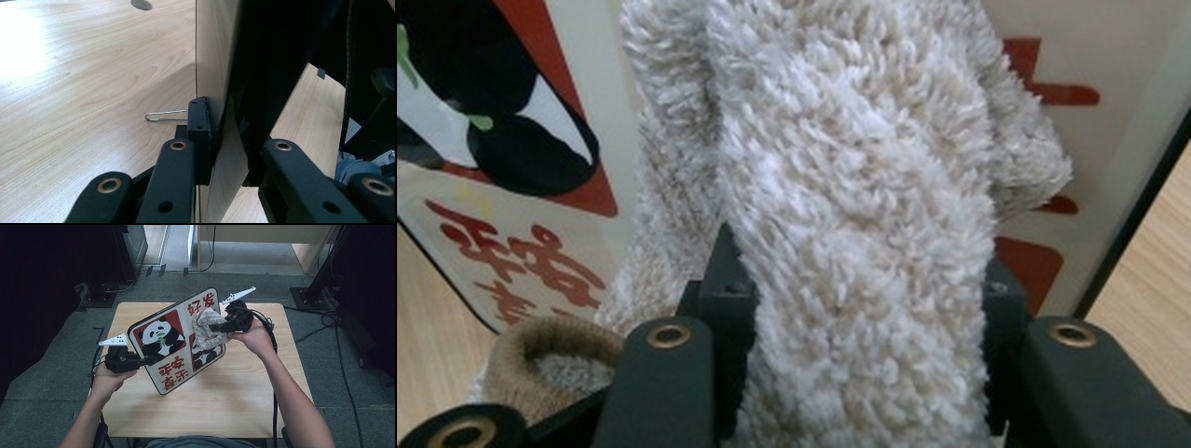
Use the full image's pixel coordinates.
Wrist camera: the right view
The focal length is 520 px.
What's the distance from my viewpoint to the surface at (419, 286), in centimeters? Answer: Its depth is about 36.9 cm.
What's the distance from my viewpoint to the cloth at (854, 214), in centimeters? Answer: Its depth is about 7.2 cm.
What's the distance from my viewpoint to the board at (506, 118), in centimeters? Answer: Its depth is about 17.4 cm.
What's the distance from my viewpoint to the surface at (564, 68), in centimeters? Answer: Its depth is about 14.9 cm.
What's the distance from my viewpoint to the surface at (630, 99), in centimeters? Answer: Its depth is about 14.9 cm.
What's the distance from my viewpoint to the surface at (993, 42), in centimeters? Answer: Its depth is about 8.5 cm.
